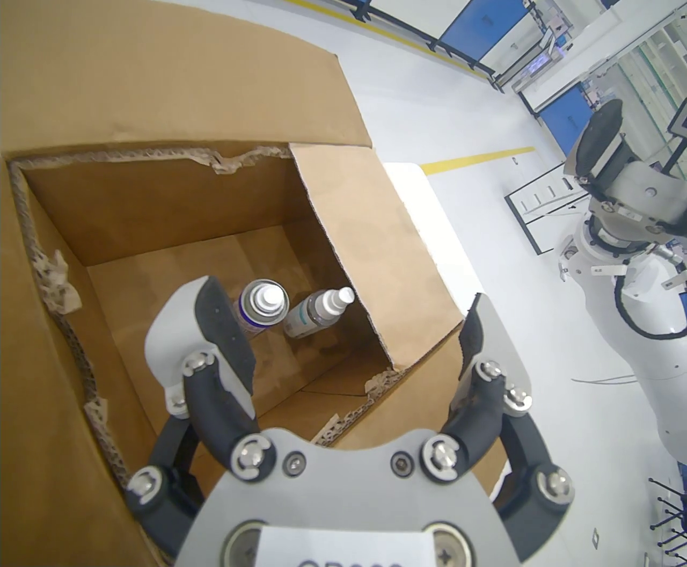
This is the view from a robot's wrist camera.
farther from camera: the spot at pixel x=591, y=384 than the spot at pixel x=141, y=48?
Answer: Yes.
In this picture, how far from the camera is the spot at pixel x=463, y=232?
Answer: It's about 1.89 m away.
Who's closer to the camera, the spot at pixel x=180, y=460 or the spot at pixel x=527, y=207?
Answer: The spot at pixel x=180, y=460 sits closer.
Compute the depth difference, the spot at pixel x=604, y=371 minus the spot at pixel x=397, y=262.
Answer: The spot at pixel x=604, y=371 sits 2.28 m further back.
